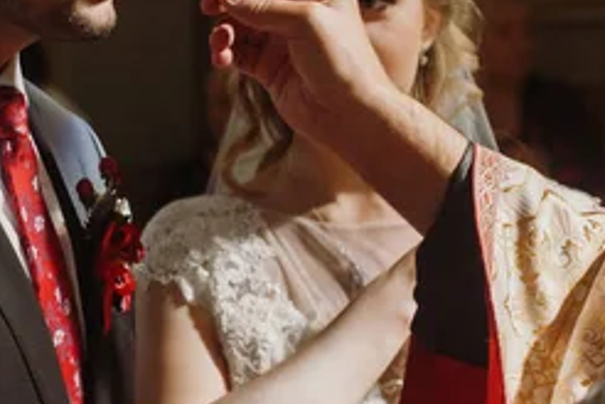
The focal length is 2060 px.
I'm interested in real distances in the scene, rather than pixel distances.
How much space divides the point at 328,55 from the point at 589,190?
2.88 m

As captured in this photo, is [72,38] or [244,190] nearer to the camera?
[72,38]

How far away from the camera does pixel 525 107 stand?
5.26 meters

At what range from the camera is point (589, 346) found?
2260 mm

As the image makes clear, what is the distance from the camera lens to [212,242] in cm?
285

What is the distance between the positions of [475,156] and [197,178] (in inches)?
111

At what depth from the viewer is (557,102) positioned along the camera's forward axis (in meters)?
5.34

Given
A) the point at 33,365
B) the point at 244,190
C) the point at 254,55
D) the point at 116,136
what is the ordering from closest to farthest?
the point at 33,365, the point at 254,55, the point at 244,190, the point at 116,136

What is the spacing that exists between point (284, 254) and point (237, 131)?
11.4 inches

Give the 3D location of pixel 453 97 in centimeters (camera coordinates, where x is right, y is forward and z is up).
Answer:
(22, 305, 15)

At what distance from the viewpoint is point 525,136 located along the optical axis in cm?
514

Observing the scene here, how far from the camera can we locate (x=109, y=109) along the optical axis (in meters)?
5.80

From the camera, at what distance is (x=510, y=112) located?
16.6 ft

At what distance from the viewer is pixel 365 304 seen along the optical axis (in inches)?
101

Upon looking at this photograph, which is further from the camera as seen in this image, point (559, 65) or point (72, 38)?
point (559, 65)

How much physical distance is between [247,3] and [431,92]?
2.50 ft

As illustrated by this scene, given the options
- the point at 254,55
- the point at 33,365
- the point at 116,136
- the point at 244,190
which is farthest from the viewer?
the point at 116,136

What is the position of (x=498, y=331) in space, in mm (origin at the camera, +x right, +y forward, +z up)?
(214, 2253, -141)

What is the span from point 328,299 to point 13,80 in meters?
0.81

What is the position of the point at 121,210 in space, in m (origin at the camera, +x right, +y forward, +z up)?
(-0.19, 2.21, -0.01)

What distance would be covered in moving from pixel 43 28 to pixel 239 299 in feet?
2.49

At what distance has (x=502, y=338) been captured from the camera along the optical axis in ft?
7.38
